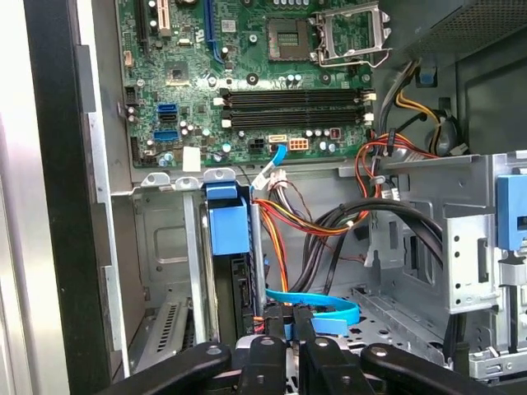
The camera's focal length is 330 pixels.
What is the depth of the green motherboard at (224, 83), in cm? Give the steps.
Actual size ≈ 24.8 cm
Edge pixels: (123, 83), (370, 83)
Size in pixels = 370 − 123 = 247 px
Distance = focal length × actual size / size in pixels = 330 × 24.8 / 247 = 33.1 cm
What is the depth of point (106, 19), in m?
0.267
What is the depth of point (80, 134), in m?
0.155
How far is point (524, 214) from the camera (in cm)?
19.8
